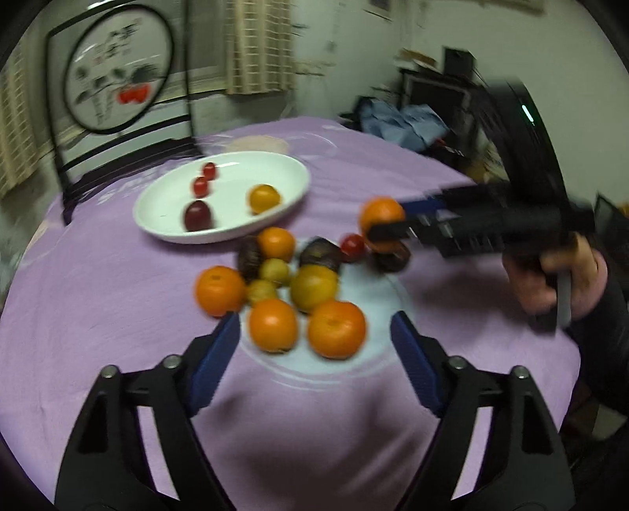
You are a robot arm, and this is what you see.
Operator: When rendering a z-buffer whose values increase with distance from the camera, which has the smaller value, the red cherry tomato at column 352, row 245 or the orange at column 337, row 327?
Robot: The orange
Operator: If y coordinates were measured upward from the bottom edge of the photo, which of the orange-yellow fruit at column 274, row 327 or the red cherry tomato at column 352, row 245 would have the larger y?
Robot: The red cherry tomato
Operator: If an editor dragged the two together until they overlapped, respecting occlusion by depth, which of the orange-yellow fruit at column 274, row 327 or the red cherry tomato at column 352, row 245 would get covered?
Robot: The red cherry tomato
